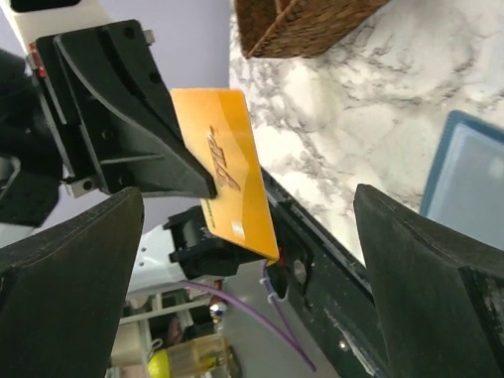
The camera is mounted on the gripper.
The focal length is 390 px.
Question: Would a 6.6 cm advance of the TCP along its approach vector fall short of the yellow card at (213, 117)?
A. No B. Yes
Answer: A. No

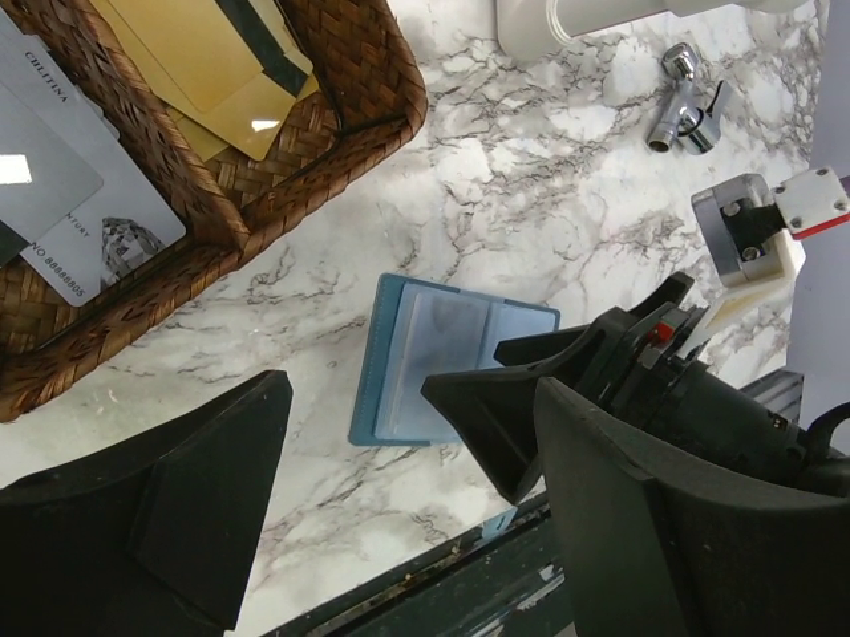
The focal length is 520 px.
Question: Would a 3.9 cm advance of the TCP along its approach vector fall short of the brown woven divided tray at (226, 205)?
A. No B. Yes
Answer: B. Yes

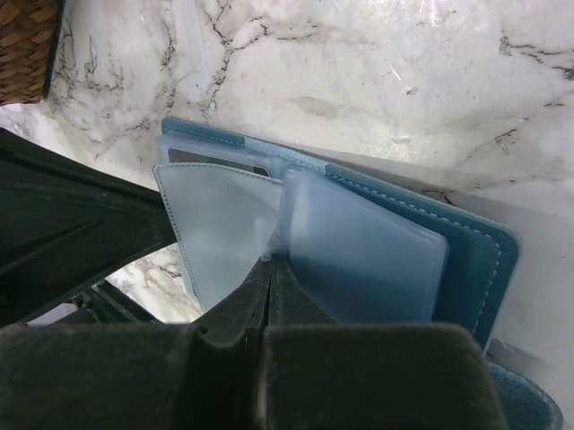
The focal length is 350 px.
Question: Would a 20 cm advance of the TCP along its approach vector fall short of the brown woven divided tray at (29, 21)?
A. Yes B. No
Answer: B. No

